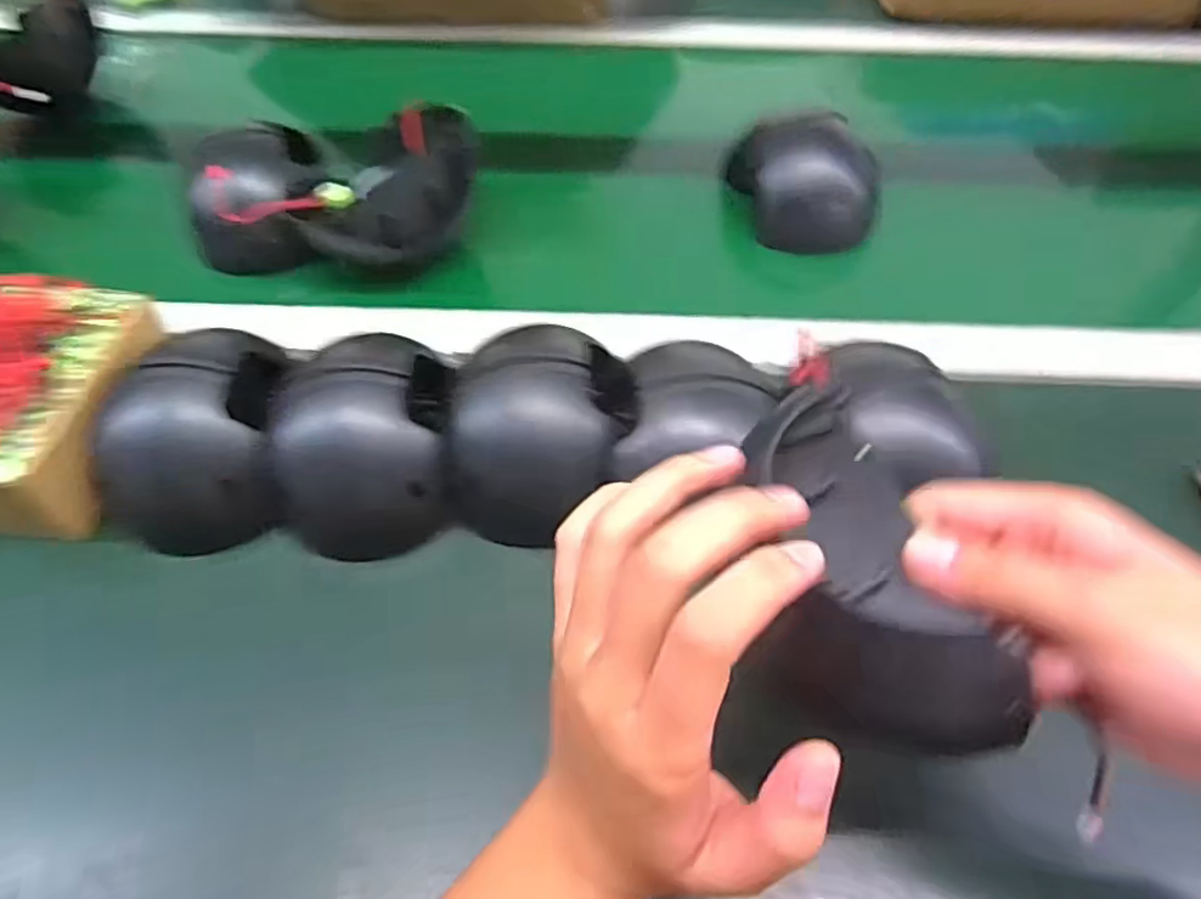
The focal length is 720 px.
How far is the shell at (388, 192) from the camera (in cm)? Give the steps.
Edges: (319, 255), (467, 116)
Actual span ≈ 13.3 cm
Span in pixels = √((467 - 319)² + (255 - 116)²) = 203 px
Distance = focal length × actual span / span in pixels = 720 × 13.3 / 203 = 47.2 cm
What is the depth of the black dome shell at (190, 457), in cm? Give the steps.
Edges: (190, 330), (189, 557)
Actual span ≈ 11.7 cm
Span in pixels = √((190 - 189)² + (557 - 330)²) = 227 px
Distance = focal length × actual span / span in pixels = 720 × 11.7 / 227 = 37.1 cm
